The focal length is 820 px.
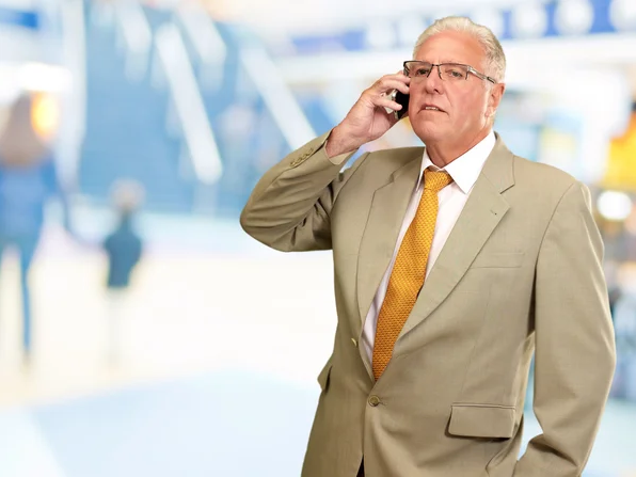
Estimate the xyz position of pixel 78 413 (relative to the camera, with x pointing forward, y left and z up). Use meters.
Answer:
(4.57, 1.33, -0.97)

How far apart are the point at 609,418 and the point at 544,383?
363cm

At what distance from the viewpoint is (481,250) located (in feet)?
5.33

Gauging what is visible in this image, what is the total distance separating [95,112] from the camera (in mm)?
5056

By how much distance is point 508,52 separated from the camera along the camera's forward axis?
15.9ft

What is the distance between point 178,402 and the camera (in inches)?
190

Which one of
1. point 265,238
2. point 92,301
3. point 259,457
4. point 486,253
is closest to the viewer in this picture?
point 486,253

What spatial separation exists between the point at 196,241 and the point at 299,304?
2.65 ft

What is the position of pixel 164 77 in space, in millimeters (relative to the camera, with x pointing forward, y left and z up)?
(5404, 1007, 1060)

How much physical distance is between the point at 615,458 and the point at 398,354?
10.6ft

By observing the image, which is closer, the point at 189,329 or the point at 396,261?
the point at 396,261

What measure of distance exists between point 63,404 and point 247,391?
107 centimetres

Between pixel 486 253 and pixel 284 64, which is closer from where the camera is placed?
pixel 486 253

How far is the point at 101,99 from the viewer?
5068mm

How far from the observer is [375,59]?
17.2 ft

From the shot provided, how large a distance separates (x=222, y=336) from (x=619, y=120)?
110 inches

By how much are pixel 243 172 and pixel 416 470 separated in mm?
4091

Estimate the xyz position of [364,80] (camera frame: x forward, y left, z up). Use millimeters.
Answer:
(5394, -305, 1037)

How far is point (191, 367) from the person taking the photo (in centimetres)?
515

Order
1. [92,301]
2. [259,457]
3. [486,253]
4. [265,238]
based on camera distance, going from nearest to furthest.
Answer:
[486,253] < [265,238] < [259,457] < [92,301]

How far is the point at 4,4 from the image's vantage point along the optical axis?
186 inches

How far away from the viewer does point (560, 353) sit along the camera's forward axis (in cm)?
158

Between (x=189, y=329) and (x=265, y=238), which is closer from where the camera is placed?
(x=265, y=238)
